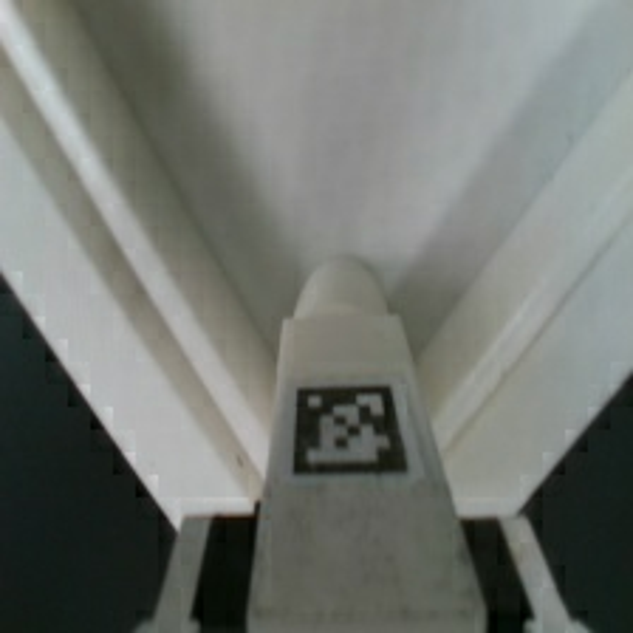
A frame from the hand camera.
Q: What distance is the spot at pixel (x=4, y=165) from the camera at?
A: roughly 11.7 centimeters
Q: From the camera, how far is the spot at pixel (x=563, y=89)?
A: roughly 12.6 centimeters
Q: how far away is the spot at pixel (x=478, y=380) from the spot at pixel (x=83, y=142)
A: roughly 11.1 centimeters
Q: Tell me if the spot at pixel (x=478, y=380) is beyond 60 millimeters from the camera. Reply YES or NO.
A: YES
